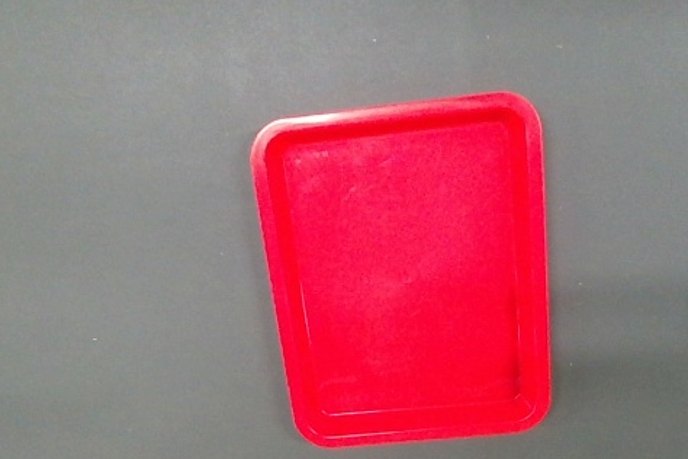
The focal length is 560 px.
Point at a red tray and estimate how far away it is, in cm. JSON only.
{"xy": [402, 212], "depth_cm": 55.1}
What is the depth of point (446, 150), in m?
0.534
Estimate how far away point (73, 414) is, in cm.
62.2
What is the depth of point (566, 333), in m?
0.579
